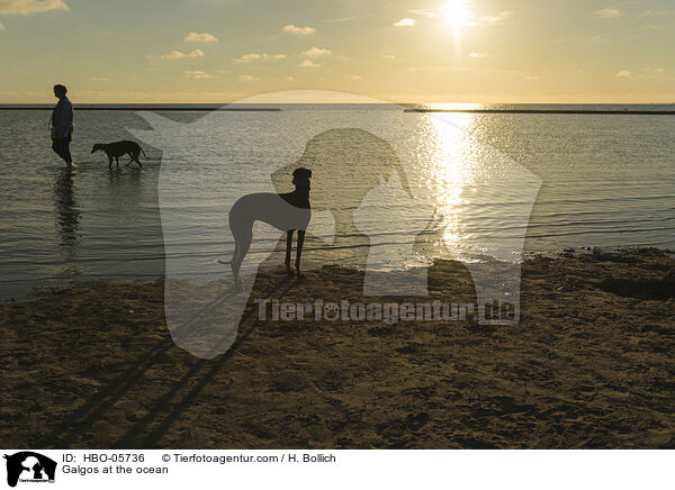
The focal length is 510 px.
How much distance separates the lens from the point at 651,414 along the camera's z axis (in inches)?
181

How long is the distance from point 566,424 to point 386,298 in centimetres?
377

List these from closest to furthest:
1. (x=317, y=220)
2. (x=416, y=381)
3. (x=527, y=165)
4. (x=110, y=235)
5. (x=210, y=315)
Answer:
(x=416, y=381), (x=210, y=315), (x=110, y=235), (x=317, y=220), (x=527, y=165)

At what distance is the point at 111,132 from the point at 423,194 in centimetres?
5597

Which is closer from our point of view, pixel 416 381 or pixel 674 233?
pixel 416 381

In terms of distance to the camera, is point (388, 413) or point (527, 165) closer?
point (388, 413)

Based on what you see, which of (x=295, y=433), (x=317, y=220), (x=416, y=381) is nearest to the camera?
(x=295, y=433)

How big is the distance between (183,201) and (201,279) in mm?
8615

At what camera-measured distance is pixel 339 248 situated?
11.4 metres

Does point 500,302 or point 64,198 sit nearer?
point 500,302

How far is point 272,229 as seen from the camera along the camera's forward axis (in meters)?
12.9

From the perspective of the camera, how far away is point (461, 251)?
440 inches

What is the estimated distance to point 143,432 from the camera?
13.9 feet

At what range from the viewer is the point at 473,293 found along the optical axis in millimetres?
8133

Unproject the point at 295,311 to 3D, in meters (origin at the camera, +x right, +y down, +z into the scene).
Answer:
(-0.60, 0.95, 7.22)

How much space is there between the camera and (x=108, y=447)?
407 cm

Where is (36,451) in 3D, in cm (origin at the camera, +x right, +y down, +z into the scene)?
(-233, 160, 394)

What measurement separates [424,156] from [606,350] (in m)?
35.0

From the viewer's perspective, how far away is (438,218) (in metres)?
15.1

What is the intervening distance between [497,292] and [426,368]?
320 centimetres

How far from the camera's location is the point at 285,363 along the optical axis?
5.57m

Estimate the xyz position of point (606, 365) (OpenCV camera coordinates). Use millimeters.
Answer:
(2948, 1323, 5562)

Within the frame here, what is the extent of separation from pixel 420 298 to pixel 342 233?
5.48m
